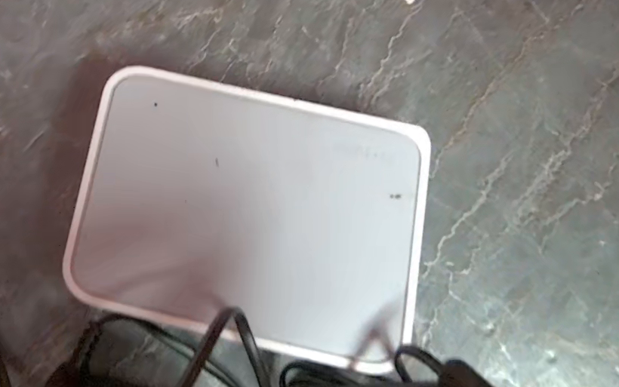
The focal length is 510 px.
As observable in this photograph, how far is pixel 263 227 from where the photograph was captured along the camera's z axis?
161mm

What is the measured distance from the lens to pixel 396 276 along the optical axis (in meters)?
0.168

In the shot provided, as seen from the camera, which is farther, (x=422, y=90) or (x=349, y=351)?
(x=422, y=90)

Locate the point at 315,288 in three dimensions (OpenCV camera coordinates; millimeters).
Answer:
(0, 25, 163)

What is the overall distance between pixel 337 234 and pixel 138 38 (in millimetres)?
93

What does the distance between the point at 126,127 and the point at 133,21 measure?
1.78 inches

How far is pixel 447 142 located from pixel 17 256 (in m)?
0.154

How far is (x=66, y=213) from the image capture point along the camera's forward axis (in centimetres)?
16.6

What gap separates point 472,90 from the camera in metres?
0.201

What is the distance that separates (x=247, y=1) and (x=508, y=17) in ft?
0.316

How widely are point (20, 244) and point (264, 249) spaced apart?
0.083 m

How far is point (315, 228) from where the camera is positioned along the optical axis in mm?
164

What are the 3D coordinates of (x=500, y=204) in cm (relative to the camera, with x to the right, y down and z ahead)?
(6.2, 0.2, 20.0)

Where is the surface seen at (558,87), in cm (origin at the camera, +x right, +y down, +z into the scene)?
(8.6, -3.8, 20.8)

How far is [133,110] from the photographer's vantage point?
0.500 ft

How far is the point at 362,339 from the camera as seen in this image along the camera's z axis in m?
0.164

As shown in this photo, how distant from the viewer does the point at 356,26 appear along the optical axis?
192mm

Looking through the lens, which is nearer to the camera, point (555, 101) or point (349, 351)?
point (349, 351)

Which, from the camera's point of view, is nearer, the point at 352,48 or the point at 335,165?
the point at 335,165

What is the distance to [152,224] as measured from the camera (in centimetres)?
15.3
